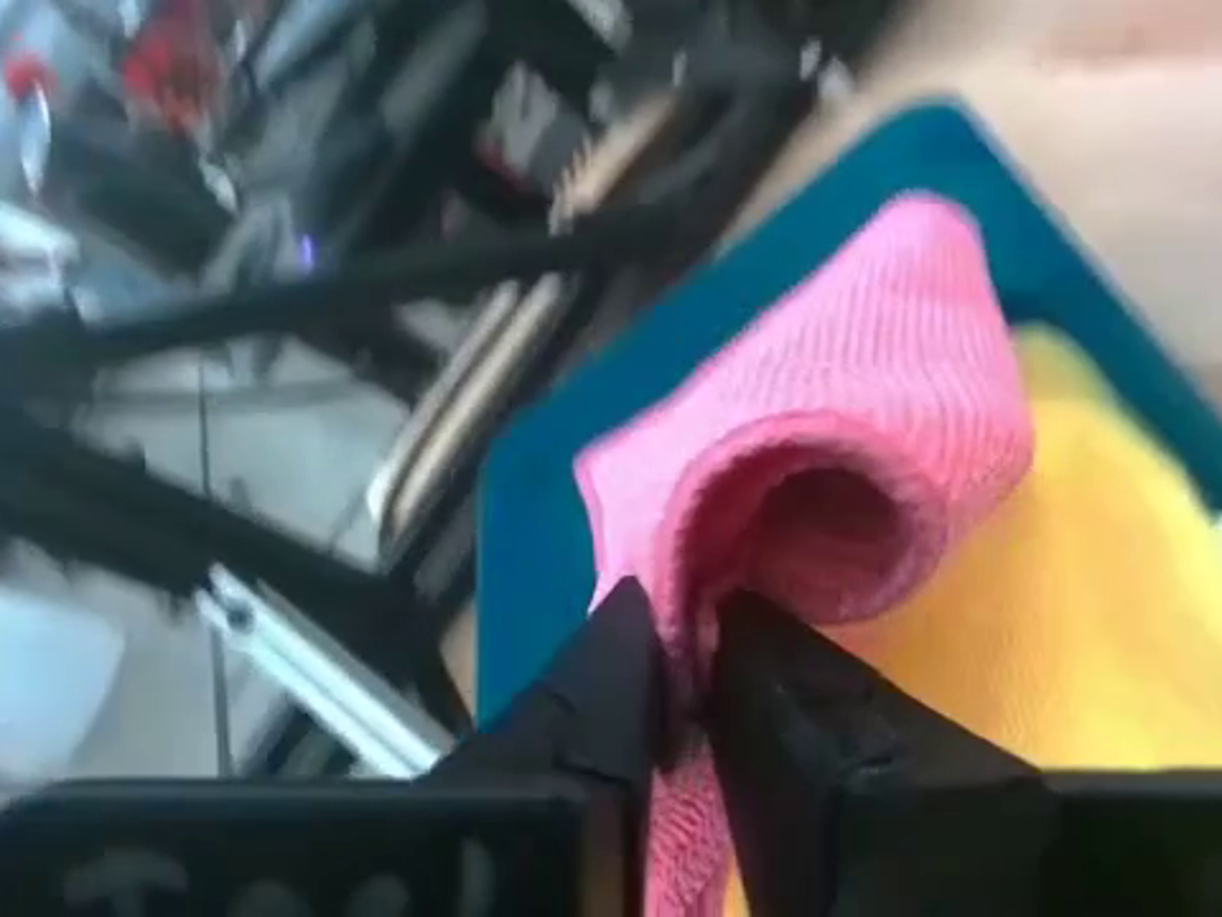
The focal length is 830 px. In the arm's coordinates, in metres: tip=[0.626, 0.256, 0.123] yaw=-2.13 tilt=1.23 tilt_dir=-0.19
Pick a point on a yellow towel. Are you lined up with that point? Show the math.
Yellow towel: pixel (1083, 640)
Spot straight below the gripper: (1055, 820)
Error right in the picture ≈ 0.032 m
Error up in the picture ≈ 0.008 m
Picture right, in the arm's axes = (cos(yaw), sin(yaw)) = (cos(-2.13), sin(-2.13)) = (-0.531, -0.848)
Picture up, in the arm's axes = (-sin(yaw), cos(yaw)) = (0.848, -0.531)
Move = error right · picture right + error up · picture up = 0.032 · (-0.531, -0.848) + 0.008 · (0.848, -0.531) = (-0.010, -0.031) m
Goal = tip + move = (0.626, 0.256) + (-0.010, -0.031) = (0.616, 0.225) m
Distance to move = √((-0.010)² + (-0.031)²) = 0.033 m
Lined up (within 0.02 m)? 0.033 ≥ 0.02, so no
